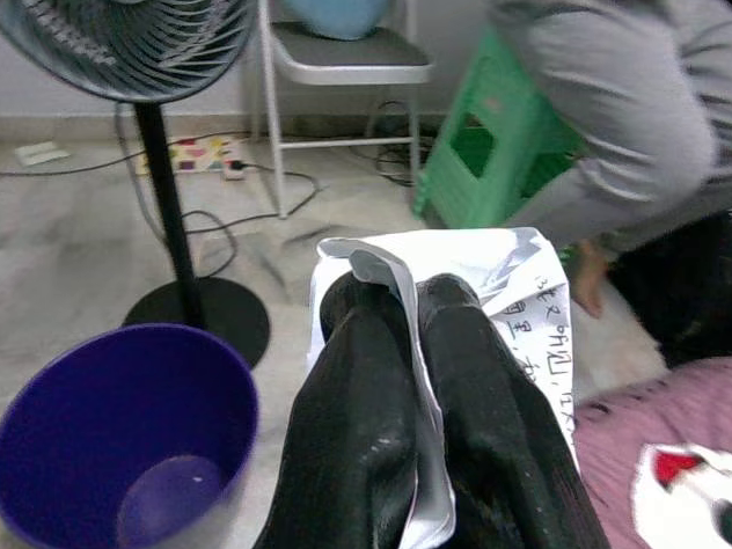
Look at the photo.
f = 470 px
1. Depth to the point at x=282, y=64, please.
104.4 centimetres
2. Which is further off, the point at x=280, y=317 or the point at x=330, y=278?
The point at x=280, y=317
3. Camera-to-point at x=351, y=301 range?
8.2 centimetres
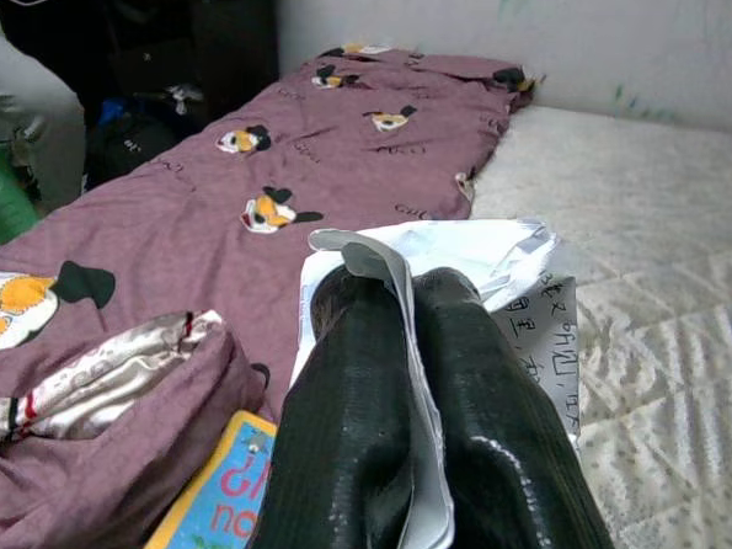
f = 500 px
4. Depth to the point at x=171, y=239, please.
75.4 centimetres
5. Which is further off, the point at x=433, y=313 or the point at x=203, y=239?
The point at x=203, y=239
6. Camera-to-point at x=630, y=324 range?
65.6 centimetres
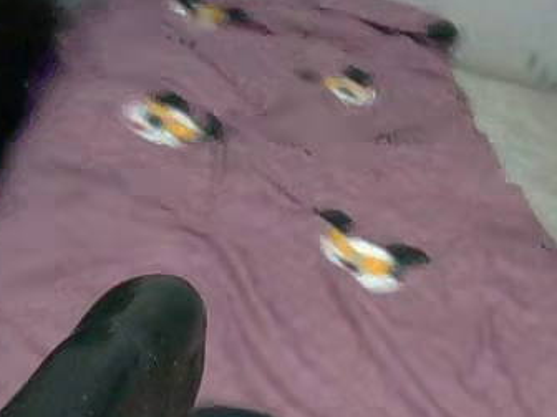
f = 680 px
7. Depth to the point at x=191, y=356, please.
9.6 centimetres
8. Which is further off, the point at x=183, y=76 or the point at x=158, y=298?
The point at x=183, y=76
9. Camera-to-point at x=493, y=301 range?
68.8 centimetres
